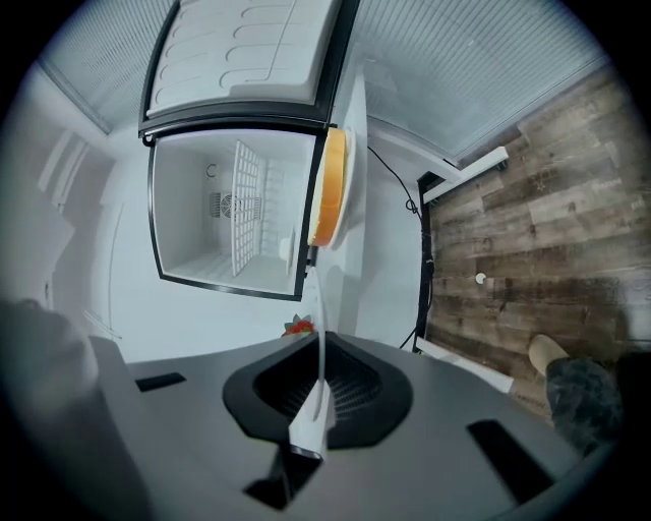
How far off is pixel x=432, y=238 from pixel x=413, y=308 in mm? Just the number. Answer: 465
How far off is pixel x=362, y=119 from pixel x=335, y=339 in mm? Just the number. Answer: 252
How far off is pixel x=436, y=225 from pixel x=282, y=131 in mm? Just the number. Answer: 988
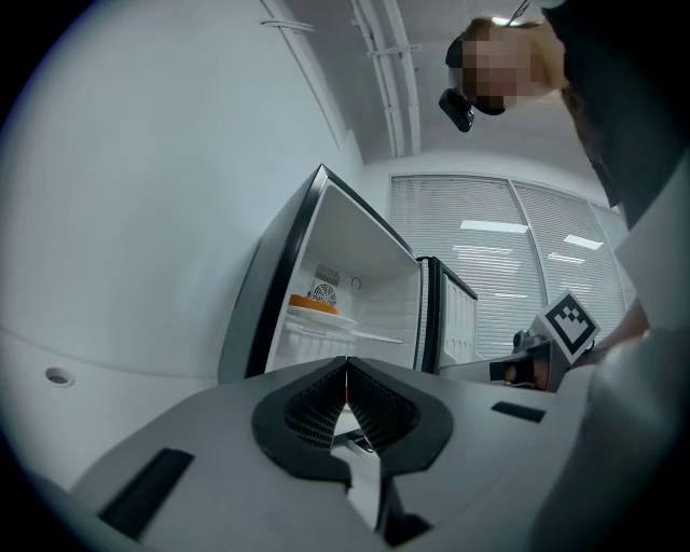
How far off is pixel x=432, y=250 from the shelf at x=372, y=339 in mm? Just the number. Answer: 933
How far off is pixel x=412, y=292 from pixel x=321, y=143 in mm? Just the number. Answer: 949
How far off is pixel x=385, y=147 from pixel x=243, y=176 in mm? Just the number. Answer: 1745
